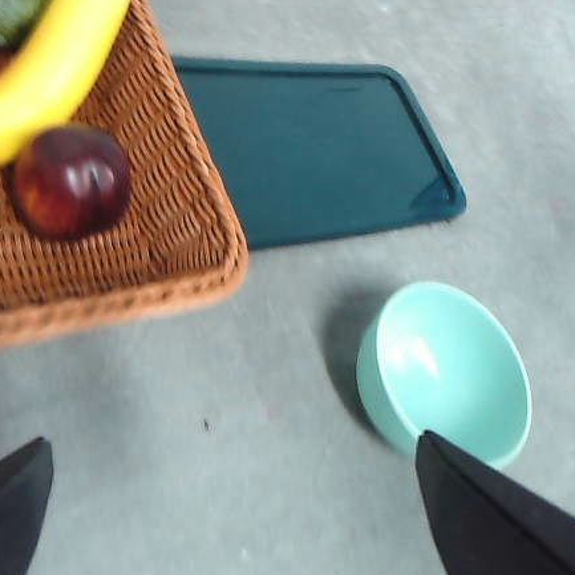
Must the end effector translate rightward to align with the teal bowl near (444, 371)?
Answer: Yes.
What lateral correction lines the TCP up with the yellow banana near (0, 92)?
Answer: 5.0 in to the left, more or less.
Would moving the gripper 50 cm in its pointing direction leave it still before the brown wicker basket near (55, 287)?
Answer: No.
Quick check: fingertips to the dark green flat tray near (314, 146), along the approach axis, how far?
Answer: 15.7 in along the approach axis.
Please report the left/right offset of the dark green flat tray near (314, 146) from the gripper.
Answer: Just about 2.4 in to the right.
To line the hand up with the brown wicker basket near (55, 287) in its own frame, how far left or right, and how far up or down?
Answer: Move 4.1 in to the left and 1.6 in down.
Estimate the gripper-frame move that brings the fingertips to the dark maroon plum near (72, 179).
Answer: In the gripper frame, the offset from the fingertips to the dark maroon plum near (72, 179) is 3.3 in to the left, 0.9 in up and 8.0 in forward.
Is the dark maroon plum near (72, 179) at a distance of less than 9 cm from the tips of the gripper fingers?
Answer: No.
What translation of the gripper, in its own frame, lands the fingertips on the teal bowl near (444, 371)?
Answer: The hand-frame displacement from the fingertips to the teal bowl near (444, 371) is 6.0 in to the right, 5.2 in down and 11.8 in forward.
